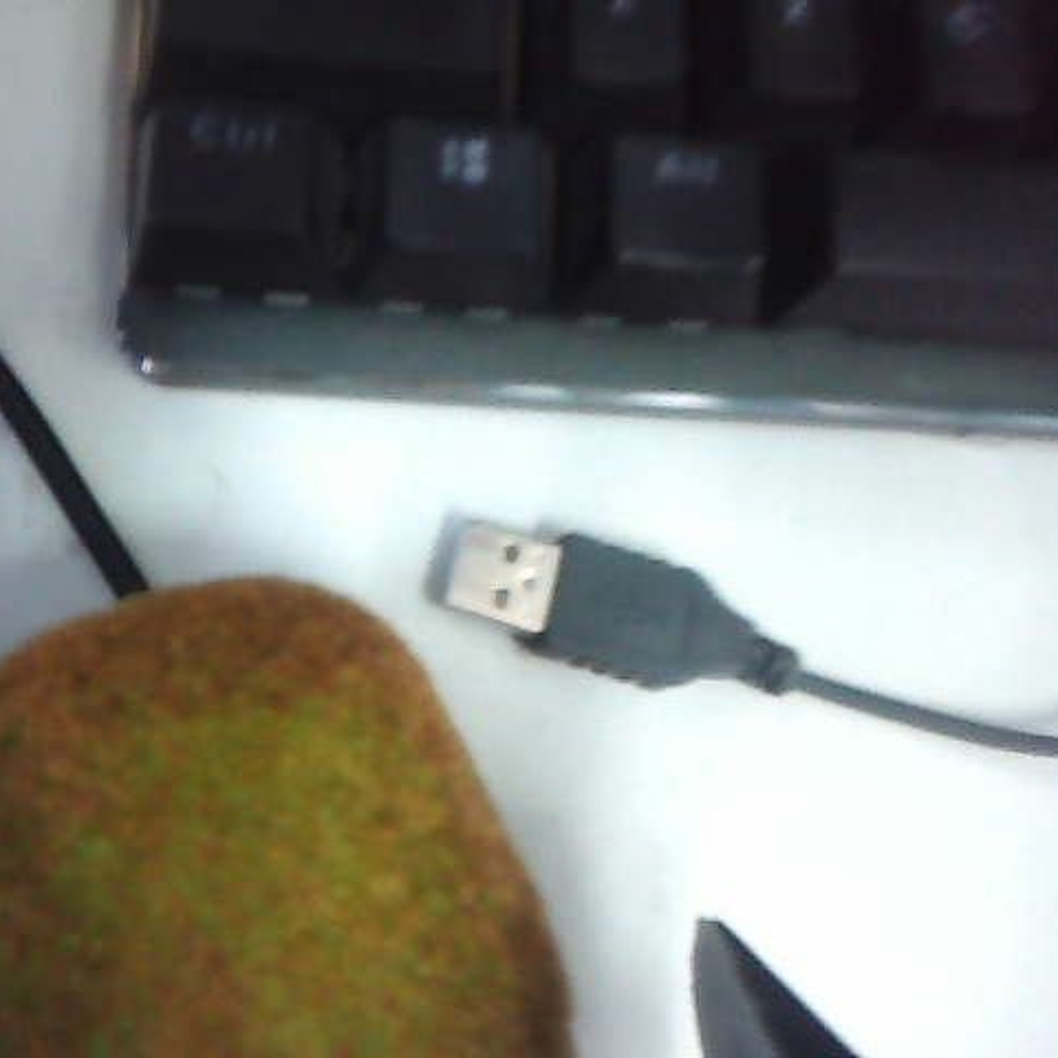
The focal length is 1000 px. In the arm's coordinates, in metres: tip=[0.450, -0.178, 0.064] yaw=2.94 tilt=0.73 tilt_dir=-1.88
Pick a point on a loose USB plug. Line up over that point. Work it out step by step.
Loose USB plug: at (560, 598)
Where the gripper would land: (304, 932)
Error right in the picture ≈ 0.029 m
Error up in the picture ≈ 0.036 m
Picture right, in the arm's axes = (cos(yaw), sin(yaw)) = (cos(2.94), sin(2.94)) = (-0.980, 0.200)
Picture up, in the arm's axes = (-sin(yaw), cos(yaw)) = (-0.200, -0.980)
Move = error right × picture right + error up × picture up = 0.029 × (-0.980, 0.200) + 0.036 × (-0.200, -0.980) = (-0.036, -0.029) m
New position = tip + move = (0.450, -0.178) + (-0.036, -0.029) = (0.414, -0.207) m
Length of the move = √((-0.036)² + (-0.029)²) = 0.046 m
Lined up already (within 0.02 m)? 0.046 ≥ 0.02, so no
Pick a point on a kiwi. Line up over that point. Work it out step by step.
Kiwi: at (210, 827)
Where the gripper would land: (304, 932)
Error right in the picture ≈ -0.008 m
Error up in the picture ≈ 0.011 m
Picture right, in the arm's axes = (cos(yaw), sin(yaw)) = (cos(2.94), sin(2.94)) = (-0.980, 0.200)
Picture up, in the arm's axes = (-sin(yaw), cos(yaw)) = (-0.200, -0.980)
Move = error right × picture right + error up × picture up = -0.008 × (-0.980, 0.200) + 0.011 × (-0.200, -0.980) = (0.006, -0.012) m
New position = tip + move = (0.450, -0.178) + (0.006, -0.012) = (0.456, -0.190) m
Length of the move = √(0.006² + (-0.012)²) = 0.013 m
Lined up already (within 0.02 m)? 0.013 < 0.02, so yes
